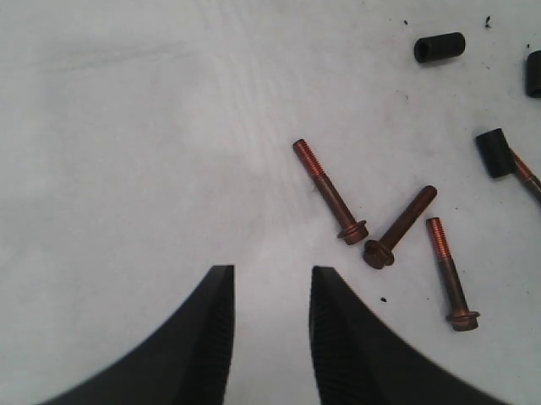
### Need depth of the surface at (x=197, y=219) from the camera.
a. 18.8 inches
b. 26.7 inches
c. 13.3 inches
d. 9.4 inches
d.

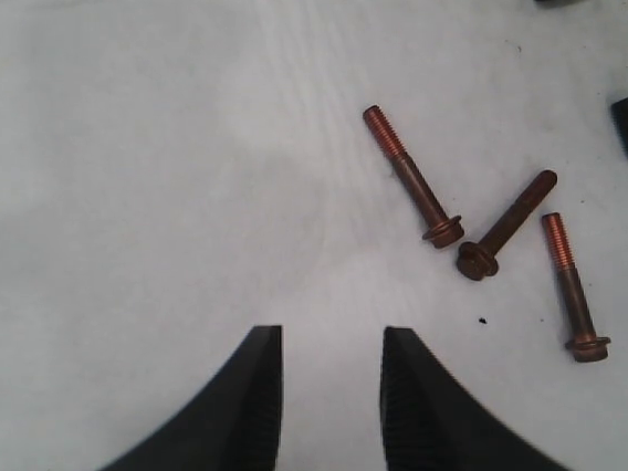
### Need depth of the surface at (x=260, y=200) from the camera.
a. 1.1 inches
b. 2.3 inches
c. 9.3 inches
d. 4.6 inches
c.

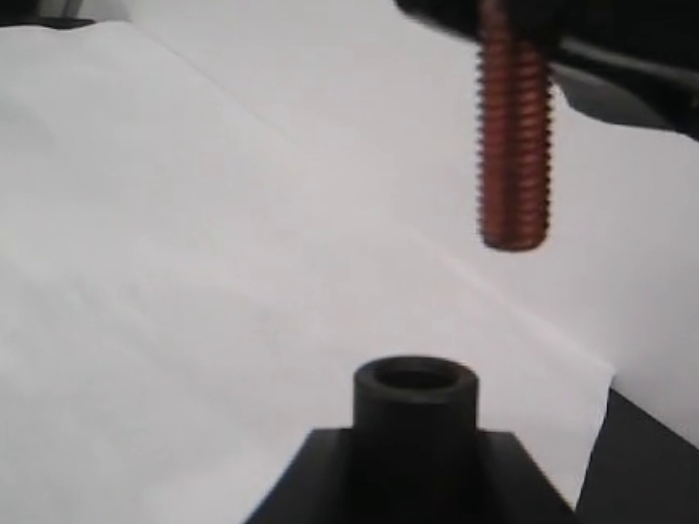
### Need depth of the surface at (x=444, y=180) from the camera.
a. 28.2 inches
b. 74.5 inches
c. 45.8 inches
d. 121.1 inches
a.

